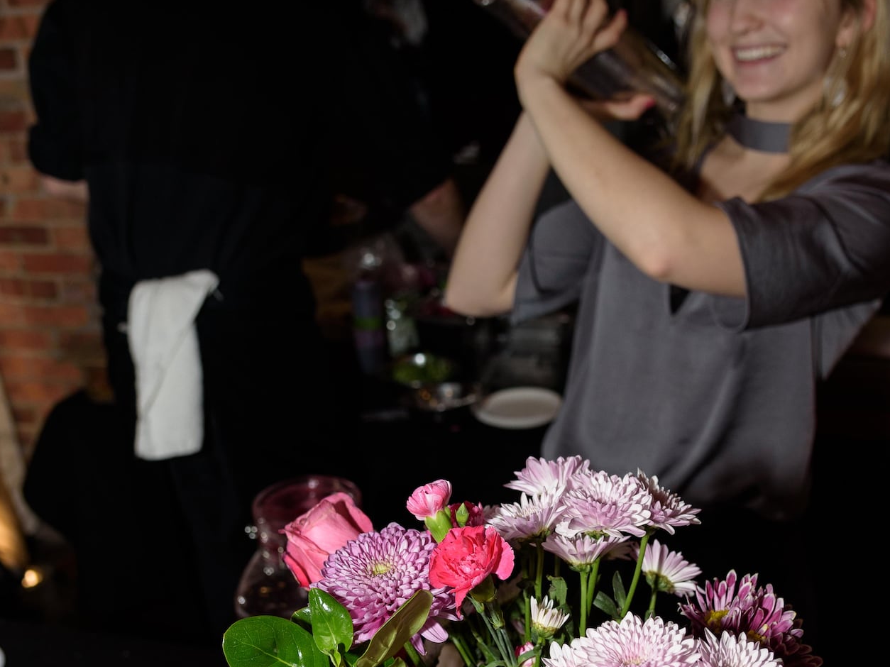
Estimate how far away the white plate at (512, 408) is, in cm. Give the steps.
Edges: (474, 408), (560, 408)
Physical span ≈ 17.1 cm
Span in the image = 560 - 474 = 86 px
Focal length ≈ 1100 px
Depth = focal length * physical span / span in the image = 1100 * 17.1 / 86 = 218.7 cm
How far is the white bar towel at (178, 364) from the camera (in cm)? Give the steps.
Edges: (175, 276), (157, 460)
Physical span ≈ 35.4 cm
Span in the image = sqrt((175 - 157)^2 + (460 - 276)^2) = 185 px
Depth = focal length * physical span / span in the image = 1100 * 35.4 / 185 = 210.5 cm
